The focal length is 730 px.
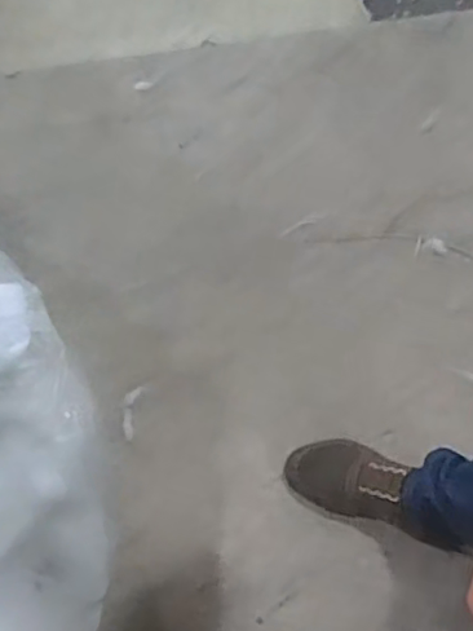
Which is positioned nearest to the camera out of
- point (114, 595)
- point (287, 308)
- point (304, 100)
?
point (114, 595)

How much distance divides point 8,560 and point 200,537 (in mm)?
376

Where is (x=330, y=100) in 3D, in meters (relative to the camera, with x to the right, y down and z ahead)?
(0.171, -0.399, 1.362)

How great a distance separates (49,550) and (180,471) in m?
0.300

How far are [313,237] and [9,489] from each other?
705 millimetres

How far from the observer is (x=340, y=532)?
1103mm

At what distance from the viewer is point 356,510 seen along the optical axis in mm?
1107

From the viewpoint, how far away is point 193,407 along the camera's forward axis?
1.116m

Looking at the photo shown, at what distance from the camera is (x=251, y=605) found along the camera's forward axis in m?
1.053

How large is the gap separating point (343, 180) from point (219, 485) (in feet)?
1.906

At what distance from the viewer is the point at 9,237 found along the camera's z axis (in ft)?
3.902

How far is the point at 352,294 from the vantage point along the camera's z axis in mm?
1242

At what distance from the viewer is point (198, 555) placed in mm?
1058

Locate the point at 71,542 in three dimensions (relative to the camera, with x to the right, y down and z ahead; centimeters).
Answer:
(-19.0, 26.1, 82.6)

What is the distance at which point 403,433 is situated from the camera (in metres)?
1.168

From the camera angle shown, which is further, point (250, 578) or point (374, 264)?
point (374, 264)

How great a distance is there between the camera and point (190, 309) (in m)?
1.181

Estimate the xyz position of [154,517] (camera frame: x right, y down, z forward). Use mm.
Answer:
(-121, 294, 1053)

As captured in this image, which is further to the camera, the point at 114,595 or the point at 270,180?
the point at 270,180

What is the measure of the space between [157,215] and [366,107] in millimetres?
448

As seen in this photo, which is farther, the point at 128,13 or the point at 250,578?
the point at 128,13

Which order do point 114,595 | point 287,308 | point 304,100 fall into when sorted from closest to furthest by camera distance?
point 114,595 < point 287,308 < point 304,100

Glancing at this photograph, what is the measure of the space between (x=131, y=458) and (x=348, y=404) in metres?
0.358
